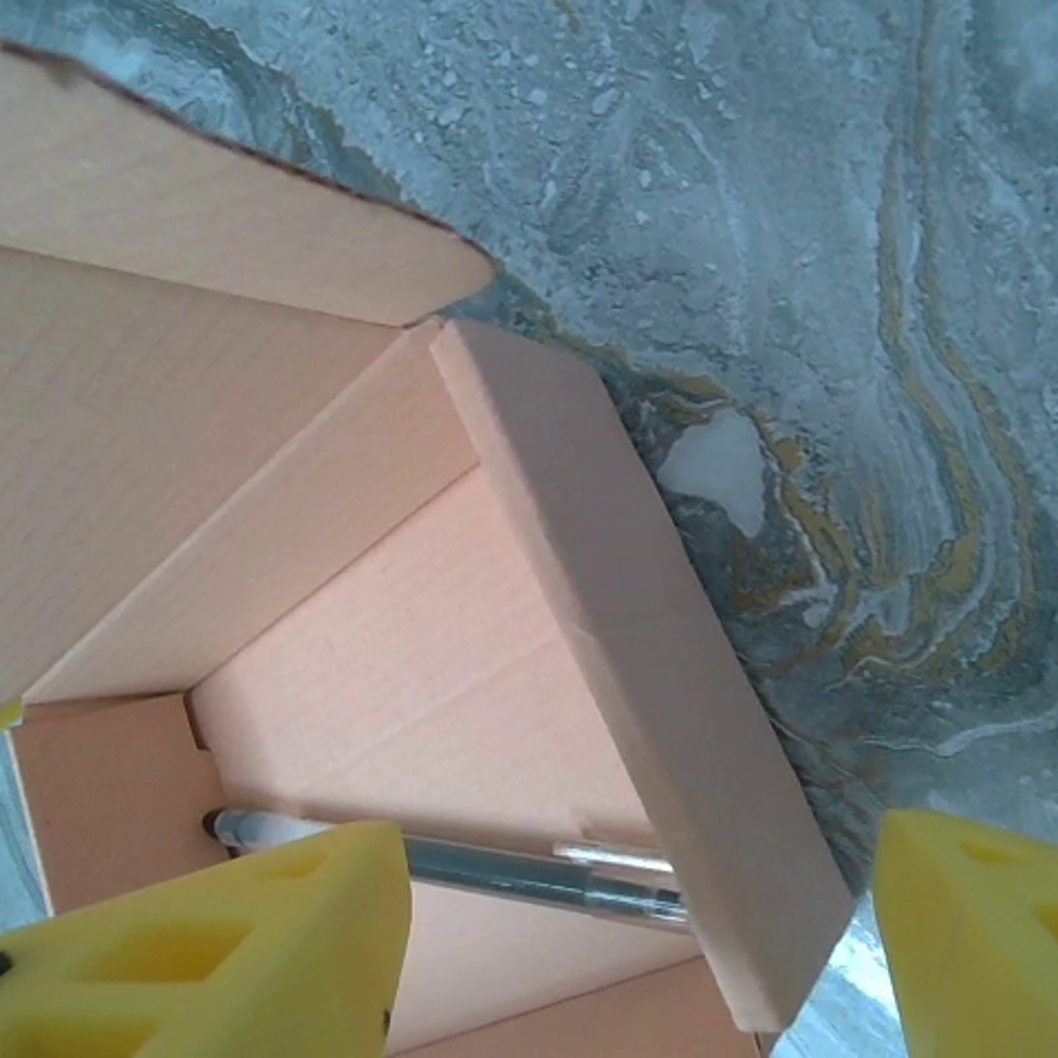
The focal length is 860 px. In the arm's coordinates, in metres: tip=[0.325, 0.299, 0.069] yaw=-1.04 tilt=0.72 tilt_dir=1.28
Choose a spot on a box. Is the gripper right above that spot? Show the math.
Box: pixel (327, 549)
Where the gripper would land: (693, 827)
Error right in the image ≈ -0.089 m
Error up in the image ≈ 0.037 m
Image right, in the arm's axes = (cos(yaw), sin(yaw)) = (cos(-1.04), sin(-1.04)) = (0.506, -0.862)
Image up, in the arm's axes = (-sin(yaw), cos(yaw)) = (0.862, 0.506)
Move = error right × image right + error up × image up = -0.089 × (0.506, -0.862) + 0.037 × (0.862, 0.506) = (-0.013, 0.095) m
Target = tip + move = (0.325, 0.299) + (-0.013, 0.095) = (0.312, 0.394) m
Length of the move = √((-0.013)² + 0.095²) = 0.096 m
Lined up (within 0.02 m)? 0.096 ≥ 0.02, so no
